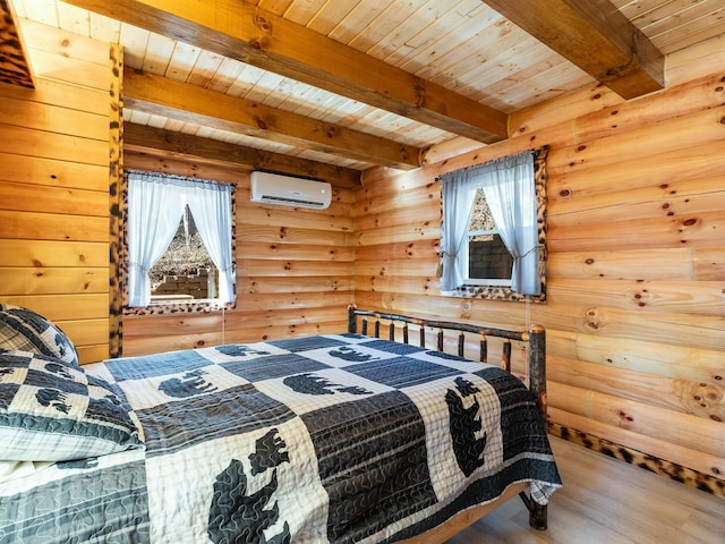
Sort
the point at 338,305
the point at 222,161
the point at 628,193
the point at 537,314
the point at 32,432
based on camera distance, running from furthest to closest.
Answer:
the point at 338,305 → the point at 222,161 → the point at 537,314 → the point at 628,193 → the point at 32,432

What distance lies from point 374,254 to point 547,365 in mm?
2202

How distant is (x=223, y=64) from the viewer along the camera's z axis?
2266mm

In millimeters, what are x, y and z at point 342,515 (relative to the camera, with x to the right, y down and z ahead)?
(-58, 717, 1142)

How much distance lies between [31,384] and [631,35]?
279 centimetres

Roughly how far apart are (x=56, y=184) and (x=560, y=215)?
9.95 feet

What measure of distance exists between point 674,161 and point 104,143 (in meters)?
3.15

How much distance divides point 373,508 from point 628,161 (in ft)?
8.05

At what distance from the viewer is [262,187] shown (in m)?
3.77

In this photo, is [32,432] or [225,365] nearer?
[32,432]

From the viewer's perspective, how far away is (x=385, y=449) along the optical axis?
127 cm

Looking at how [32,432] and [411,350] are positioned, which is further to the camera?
[411,350]

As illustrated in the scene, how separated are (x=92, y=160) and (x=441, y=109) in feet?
6.71

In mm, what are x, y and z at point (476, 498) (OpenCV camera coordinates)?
(440, 874, 1496)

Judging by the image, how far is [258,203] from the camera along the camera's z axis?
13.0 ft

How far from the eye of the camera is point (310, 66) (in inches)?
76.2

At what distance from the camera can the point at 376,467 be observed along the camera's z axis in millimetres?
1237

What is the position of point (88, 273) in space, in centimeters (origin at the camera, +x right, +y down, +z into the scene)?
(-143, 1, 202)

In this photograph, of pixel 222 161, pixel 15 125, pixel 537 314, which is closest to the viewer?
pixel 15 125

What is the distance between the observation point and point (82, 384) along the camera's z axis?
3.95 feet

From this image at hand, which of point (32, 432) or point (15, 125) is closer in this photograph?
point (32, 432)

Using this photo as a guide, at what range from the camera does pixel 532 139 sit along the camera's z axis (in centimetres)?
288

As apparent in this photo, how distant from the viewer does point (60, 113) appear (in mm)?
1952
